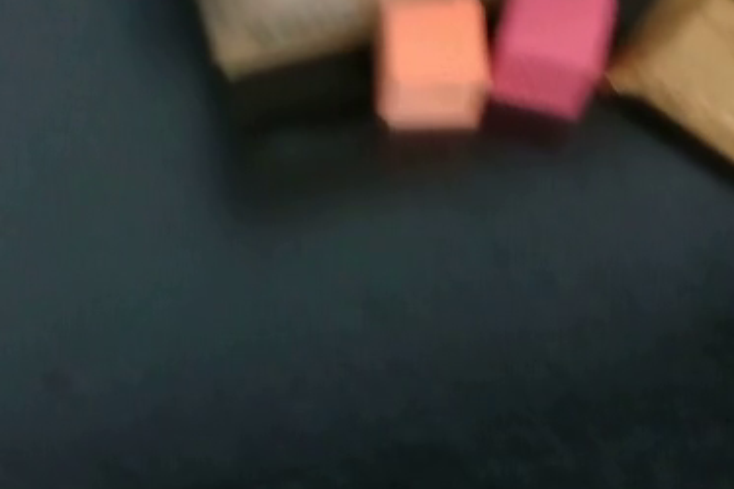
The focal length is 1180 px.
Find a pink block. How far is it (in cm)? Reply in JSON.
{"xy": [552, 42], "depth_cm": 44.0}
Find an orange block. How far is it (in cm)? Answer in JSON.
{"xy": [431, 53], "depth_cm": 43.7}
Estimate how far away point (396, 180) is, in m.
0.452
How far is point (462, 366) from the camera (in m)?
0.422
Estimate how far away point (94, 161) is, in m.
0.454
